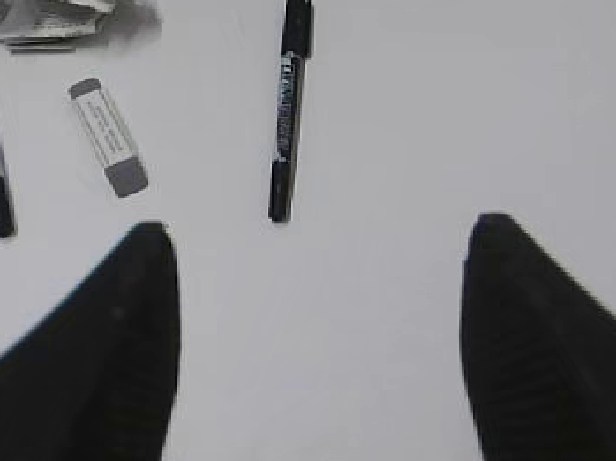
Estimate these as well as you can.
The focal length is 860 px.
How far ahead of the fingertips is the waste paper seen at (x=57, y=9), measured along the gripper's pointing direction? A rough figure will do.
327 mm

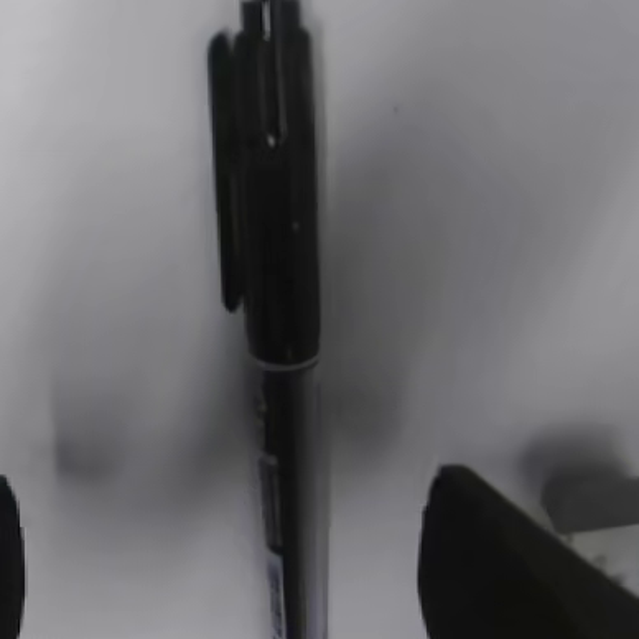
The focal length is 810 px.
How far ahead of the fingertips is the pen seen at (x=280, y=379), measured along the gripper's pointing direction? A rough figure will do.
7 mm

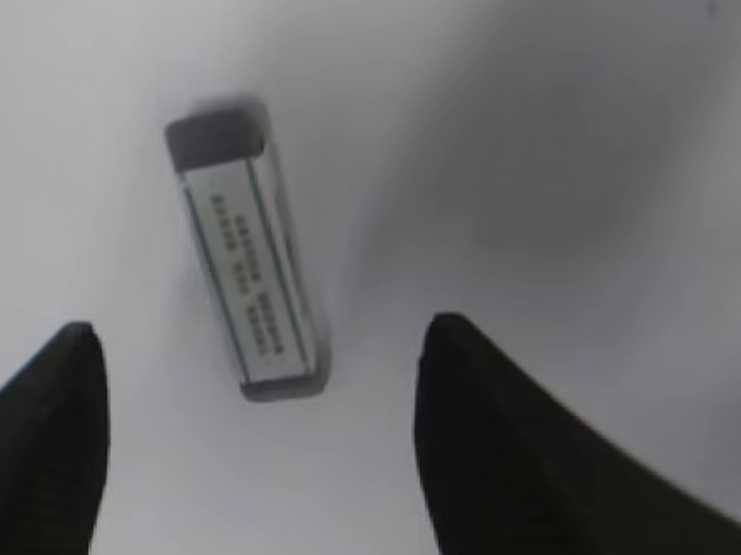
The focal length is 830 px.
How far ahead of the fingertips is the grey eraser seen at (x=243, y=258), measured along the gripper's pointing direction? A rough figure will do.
29 mm

